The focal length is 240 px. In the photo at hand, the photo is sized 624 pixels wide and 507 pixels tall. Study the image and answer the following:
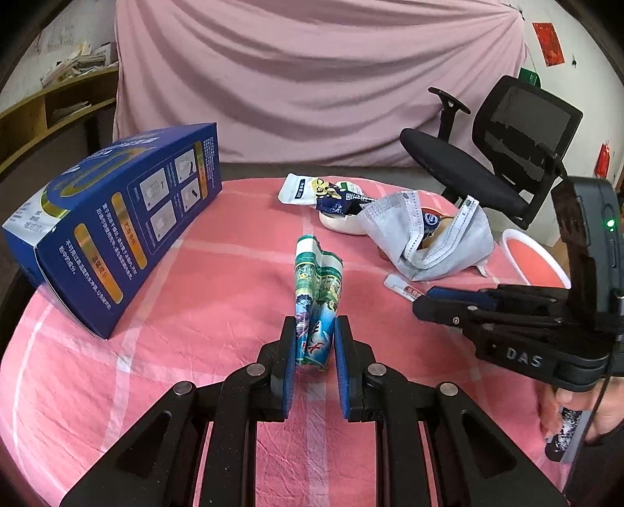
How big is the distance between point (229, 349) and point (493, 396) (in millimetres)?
175

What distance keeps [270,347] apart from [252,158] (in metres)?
0.968

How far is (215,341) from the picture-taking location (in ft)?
0.394

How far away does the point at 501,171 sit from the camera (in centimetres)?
73.7

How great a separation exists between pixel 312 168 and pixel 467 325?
1089 mm

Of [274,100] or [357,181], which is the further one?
[274,100]

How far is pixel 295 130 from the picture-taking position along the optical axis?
856 mm

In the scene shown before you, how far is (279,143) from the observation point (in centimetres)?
88.4

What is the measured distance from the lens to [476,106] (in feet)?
2.468

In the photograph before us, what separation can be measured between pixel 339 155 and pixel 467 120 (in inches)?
26.79

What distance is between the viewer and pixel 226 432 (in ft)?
0.159

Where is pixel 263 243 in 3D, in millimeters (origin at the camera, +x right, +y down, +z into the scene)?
(-39, -16, 187)

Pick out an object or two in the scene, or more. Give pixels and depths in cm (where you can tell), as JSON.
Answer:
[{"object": "large blue box", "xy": [125, 234], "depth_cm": 10.6}, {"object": "white-rimmed bin", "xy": [534, 257]}, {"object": "black office chair", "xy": [467, 167], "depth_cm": 55.8}, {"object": "white dish", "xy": [343, 226], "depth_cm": 21.6}, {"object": "sachet", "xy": [402, 287], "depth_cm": 18.0}]

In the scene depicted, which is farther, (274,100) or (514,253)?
(274,100)

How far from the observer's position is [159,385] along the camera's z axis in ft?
0.306

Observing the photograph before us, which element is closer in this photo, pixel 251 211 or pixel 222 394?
pixel 222 394

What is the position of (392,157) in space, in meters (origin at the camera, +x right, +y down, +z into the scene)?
(0.366, -0.481, 0.974)

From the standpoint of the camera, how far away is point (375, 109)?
82.4 centimetres
